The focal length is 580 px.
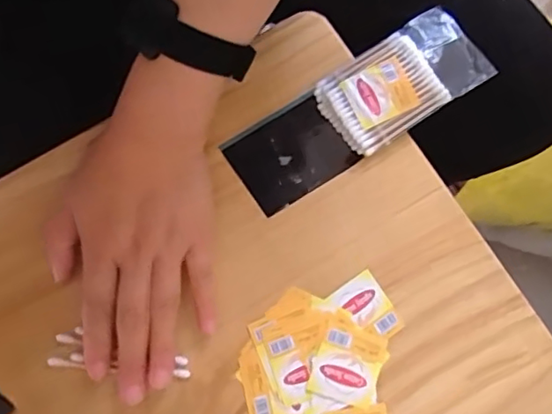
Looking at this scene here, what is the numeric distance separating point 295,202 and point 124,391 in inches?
5.92

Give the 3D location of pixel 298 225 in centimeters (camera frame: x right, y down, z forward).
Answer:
(1.6, 1.2, 37.9)

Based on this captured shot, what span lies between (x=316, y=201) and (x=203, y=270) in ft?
0.277

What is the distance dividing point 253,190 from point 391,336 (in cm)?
13.0

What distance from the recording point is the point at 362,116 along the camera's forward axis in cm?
37.9

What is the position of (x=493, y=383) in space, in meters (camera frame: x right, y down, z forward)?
(0.136, 0.109, 0.355)

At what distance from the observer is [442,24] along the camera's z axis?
394 millimetres

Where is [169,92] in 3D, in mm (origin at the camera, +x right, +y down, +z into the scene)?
(-62, -68, 346)

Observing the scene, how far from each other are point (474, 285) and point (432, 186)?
0.230 feet

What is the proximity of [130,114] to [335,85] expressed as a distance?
135 mm

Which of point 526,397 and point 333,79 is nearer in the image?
point 526,397

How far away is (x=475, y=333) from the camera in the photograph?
1.187 feet

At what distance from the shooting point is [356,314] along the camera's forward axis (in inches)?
14.40

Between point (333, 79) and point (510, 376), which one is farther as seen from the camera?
point (333, 79)

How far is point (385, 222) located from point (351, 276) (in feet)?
0.136

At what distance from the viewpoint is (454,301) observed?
36.4 cm

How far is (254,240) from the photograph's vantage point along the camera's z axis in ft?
1.242

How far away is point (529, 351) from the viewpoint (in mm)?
355

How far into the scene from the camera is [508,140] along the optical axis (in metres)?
0.481

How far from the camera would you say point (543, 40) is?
43.3 centimetres
